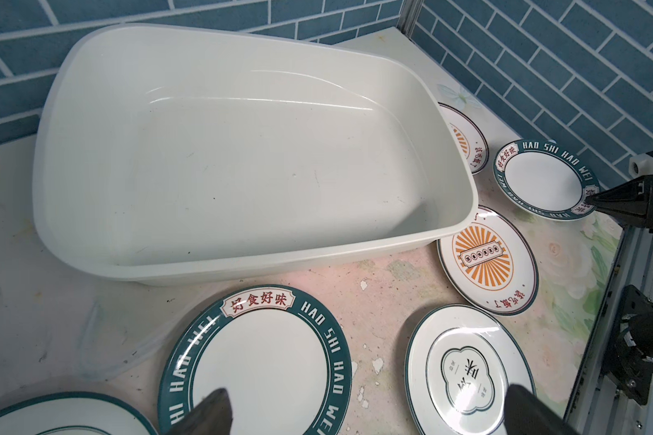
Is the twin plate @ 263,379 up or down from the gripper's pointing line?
down
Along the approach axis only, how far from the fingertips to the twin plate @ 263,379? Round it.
about 0.14 m
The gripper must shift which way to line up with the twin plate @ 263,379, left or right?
left
